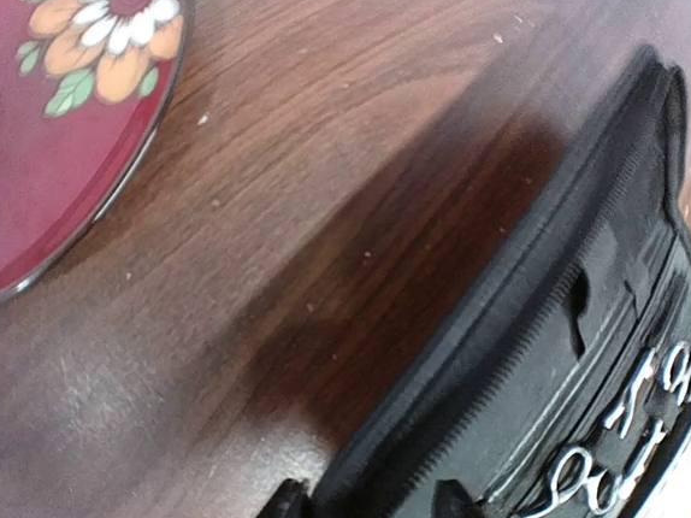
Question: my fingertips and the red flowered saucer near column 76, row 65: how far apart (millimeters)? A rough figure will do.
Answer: 157

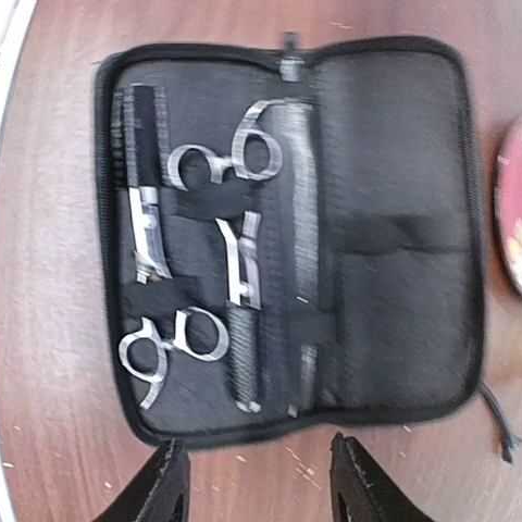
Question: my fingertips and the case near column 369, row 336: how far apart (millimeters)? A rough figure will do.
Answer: 122

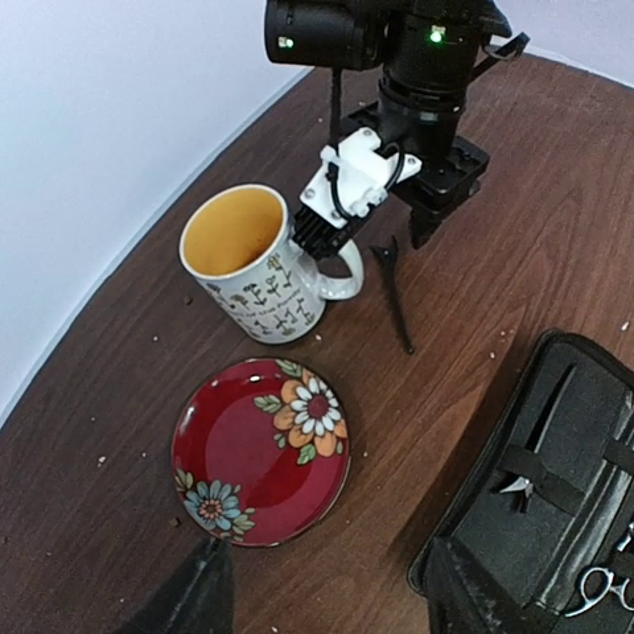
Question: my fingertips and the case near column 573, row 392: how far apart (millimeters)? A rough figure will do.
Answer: 268

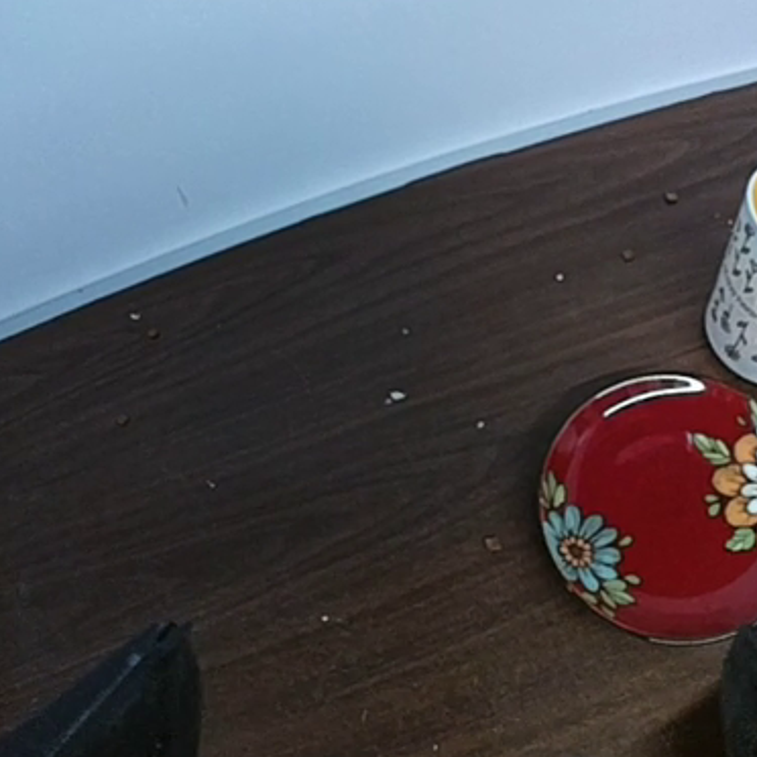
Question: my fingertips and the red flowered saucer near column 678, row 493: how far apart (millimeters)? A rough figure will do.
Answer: 298

